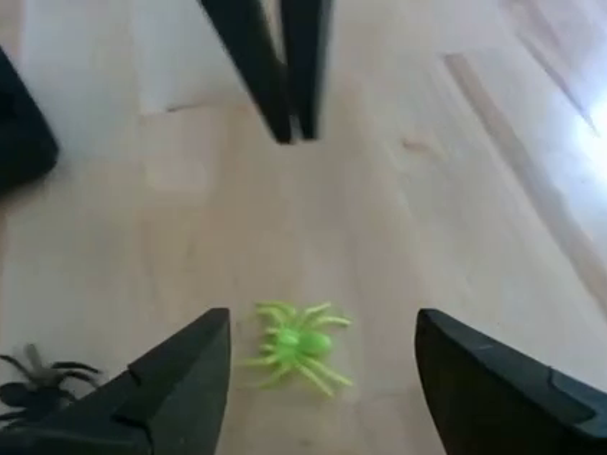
Which one, up or down in the camera frame, makes the tool point straight at the green spider at (298, 346)?

down

In the image, to point at the black spider at (36, 396), up or down for the end effector?

down

How far do I shift left or right to line up with the green spider at (298, 346)?

left by 9 millimeters

Work out how far left or right the black spider at (36, 396) is from the claw.

left by 78 millimeters

What is the depth value of the black spider at (36, 396)?

123 millimeters

